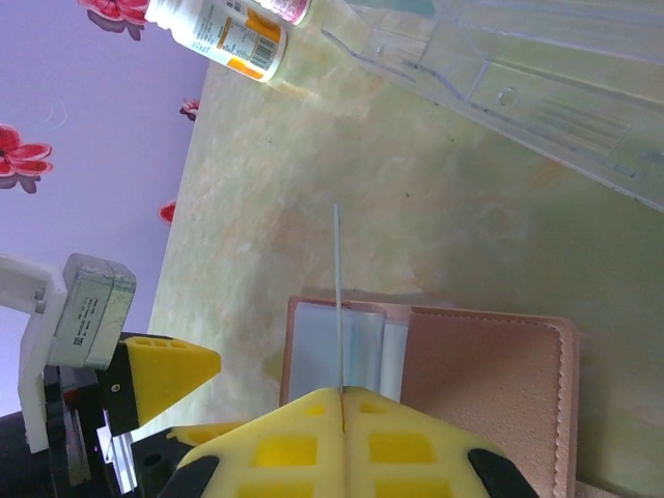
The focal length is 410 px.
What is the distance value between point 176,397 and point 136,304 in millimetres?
424

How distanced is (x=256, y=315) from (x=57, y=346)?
0.139 meters

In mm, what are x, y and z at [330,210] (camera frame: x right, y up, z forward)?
(-3, 23, 235)

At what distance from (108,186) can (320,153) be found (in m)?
0.484

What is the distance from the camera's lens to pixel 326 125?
10.25 inches

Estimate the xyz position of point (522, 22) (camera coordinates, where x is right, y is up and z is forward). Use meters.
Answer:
(0.070, 0.085, 0.150)

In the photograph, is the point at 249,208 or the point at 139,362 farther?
the point at 249,208

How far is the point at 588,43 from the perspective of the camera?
5.00 inches

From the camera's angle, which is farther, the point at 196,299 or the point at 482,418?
the point at 196,299

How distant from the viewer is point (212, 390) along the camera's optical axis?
330 millimetres

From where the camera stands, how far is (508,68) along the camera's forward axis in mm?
150

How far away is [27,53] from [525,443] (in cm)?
71.7

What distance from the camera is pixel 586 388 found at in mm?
109

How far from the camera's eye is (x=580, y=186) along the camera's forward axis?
0.121m

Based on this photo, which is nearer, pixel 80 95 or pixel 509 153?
pixel 509 153

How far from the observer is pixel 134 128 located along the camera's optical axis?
24.50 inches

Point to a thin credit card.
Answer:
(338, 301)

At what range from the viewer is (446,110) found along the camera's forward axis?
0.174m
